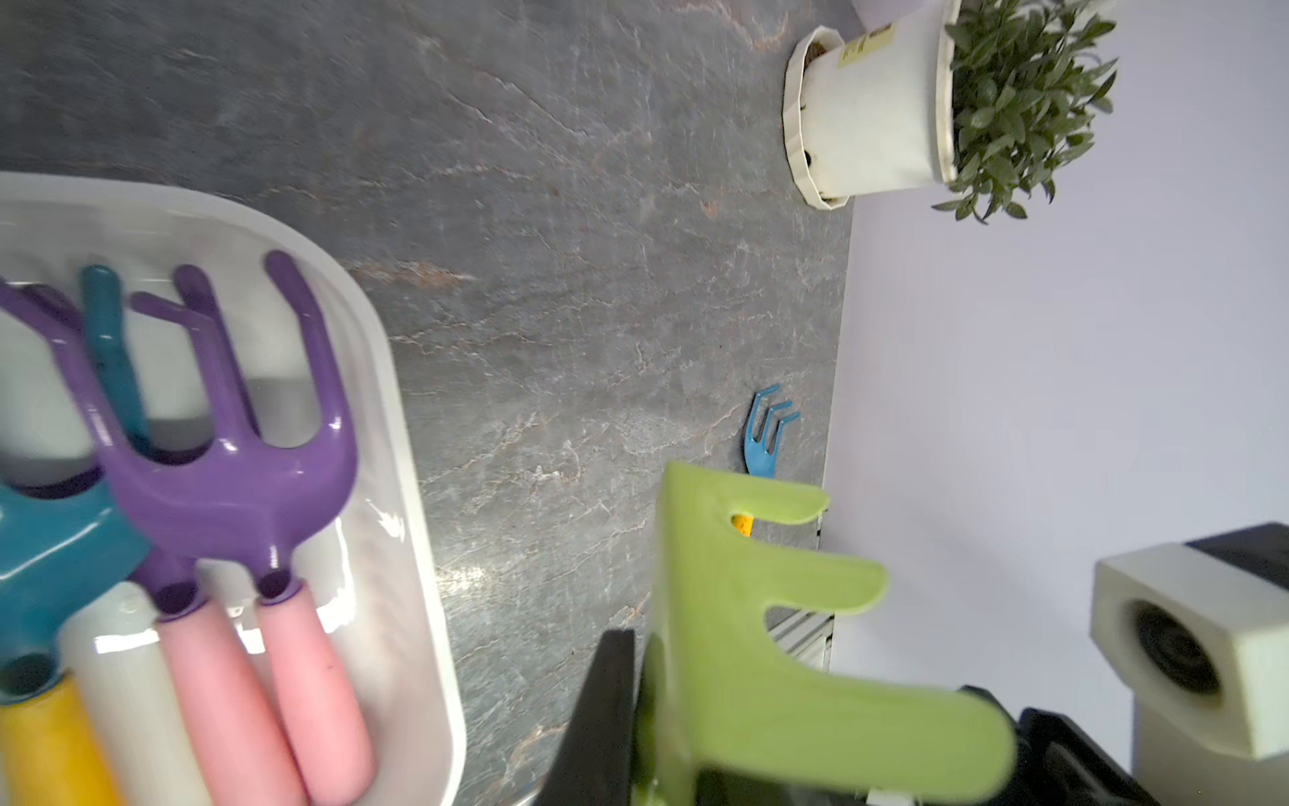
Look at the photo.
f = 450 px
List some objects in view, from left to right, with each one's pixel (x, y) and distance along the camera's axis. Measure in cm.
1. white plastic tray: [370, 574]; 20.9 cm
2. potted green plant: [1030, 80]; 36.4 cm

